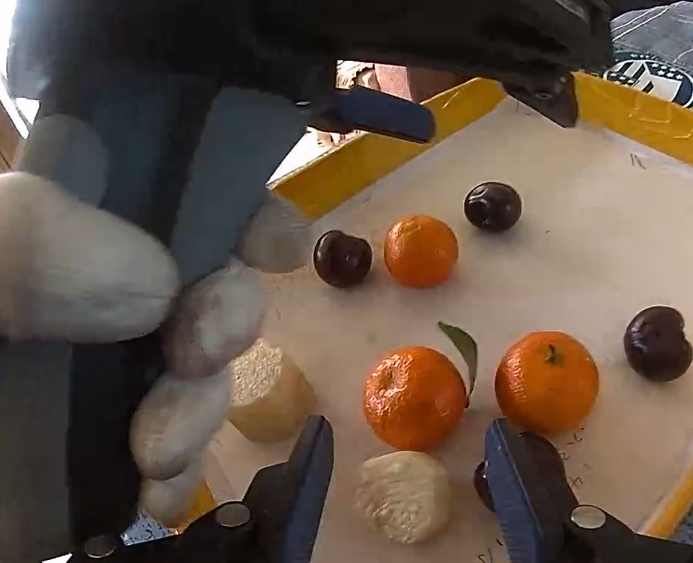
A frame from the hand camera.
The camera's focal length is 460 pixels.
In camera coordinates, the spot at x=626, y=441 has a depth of 5.2 in.
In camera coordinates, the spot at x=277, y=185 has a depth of 9.4 in.
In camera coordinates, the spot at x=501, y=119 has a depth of 11.5 in.
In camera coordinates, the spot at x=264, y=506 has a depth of 3.2 in.
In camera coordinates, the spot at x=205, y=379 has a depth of 3.3 in.
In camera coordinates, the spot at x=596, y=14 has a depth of 3.3 in.
